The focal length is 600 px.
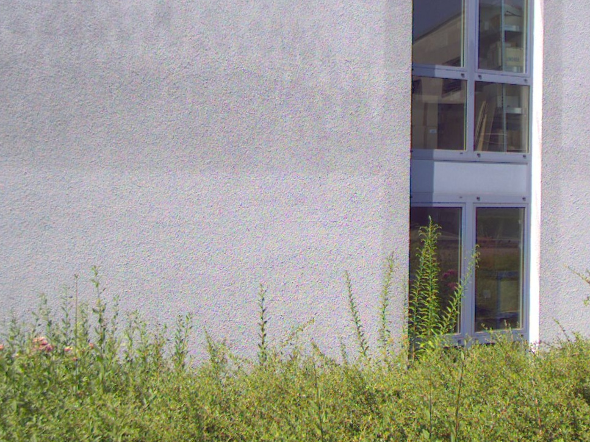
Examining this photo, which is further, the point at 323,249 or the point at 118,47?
the point at 323,249

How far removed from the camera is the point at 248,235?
642 centimetres

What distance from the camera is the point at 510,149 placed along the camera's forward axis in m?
7.70

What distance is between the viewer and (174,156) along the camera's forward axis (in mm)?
6138

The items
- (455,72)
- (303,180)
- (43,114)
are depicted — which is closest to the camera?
(43,114)

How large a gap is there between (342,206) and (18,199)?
3342 millimetres

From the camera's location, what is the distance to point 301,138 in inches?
260

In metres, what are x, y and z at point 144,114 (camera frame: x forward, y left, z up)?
(6.02, 1.51, 1.03)

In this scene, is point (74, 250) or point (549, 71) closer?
point (74, 250)

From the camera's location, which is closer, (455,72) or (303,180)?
(303,180)

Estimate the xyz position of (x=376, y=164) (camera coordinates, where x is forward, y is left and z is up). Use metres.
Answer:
(6.91, -0.94, 0.62)

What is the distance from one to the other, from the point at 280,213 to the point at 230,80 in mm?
1467

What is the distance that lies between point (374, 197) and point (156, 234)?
2499 millimetres

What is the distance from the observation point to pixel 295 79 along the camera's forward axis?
651 cm

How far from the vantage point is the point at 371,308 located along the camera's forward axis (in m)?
6.95

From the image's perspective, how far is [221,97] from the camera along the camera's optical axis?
20.6ft

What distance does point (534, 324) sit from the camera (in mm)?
7779

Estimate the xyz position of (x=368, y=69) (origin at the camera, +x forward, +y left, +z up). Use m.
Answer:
(6.82, -0.84, 1.66)

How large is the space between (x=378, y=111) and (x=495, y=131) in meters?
2.00

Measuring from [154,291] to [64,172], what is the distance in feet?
4.69

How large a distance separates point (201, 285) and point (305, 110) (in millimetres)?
2146

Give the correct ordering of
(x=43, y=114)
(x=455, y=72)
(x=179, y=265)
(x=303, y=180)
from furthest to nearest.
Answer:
(x=455, y=72)
(x=303, y=180)
(x=179, y=265)
(x=43, y=114)

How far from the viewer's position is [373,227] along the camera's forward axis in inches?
274
